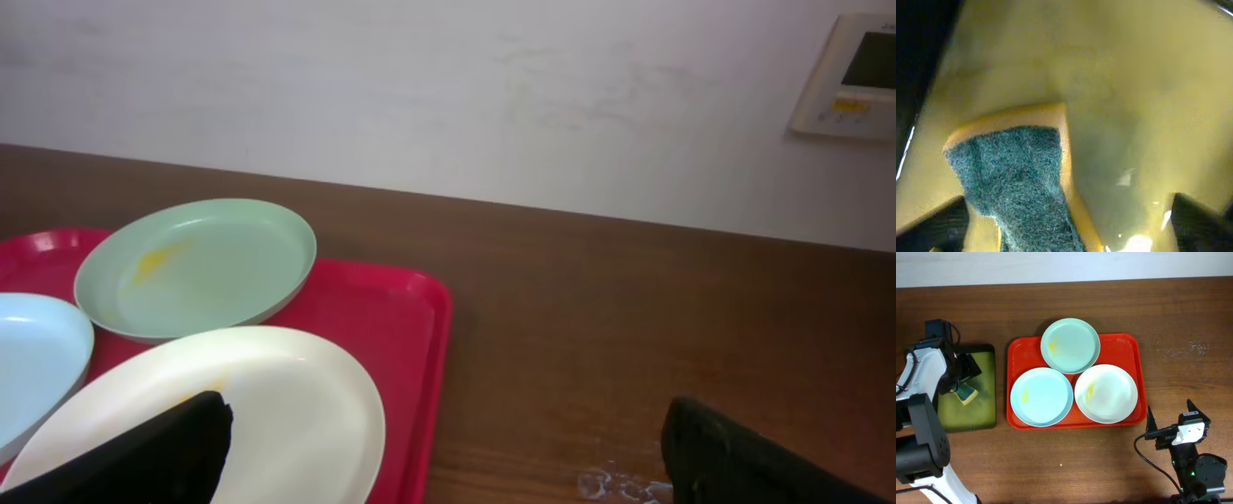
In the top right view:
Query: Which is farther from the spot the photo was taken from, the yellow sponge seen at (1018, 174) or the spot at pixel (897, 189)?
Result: Looks like the spot at pixel (897, 189).
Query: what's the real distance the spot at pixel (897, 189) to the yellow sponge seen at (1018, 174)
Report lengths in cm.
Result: It's about 7.8 cm.
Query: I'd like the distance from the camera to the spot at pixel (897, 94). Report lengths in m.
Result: The camera is 0.095 m from the spot at pixel (897, 94).
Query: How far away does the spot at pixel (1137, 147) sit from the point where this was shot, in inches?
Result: It's 4.6 in away.
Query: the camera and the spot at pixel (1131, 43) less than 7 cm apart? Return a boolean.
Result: False
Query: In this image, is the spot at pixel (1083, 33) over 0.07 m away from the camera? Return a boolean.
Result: True
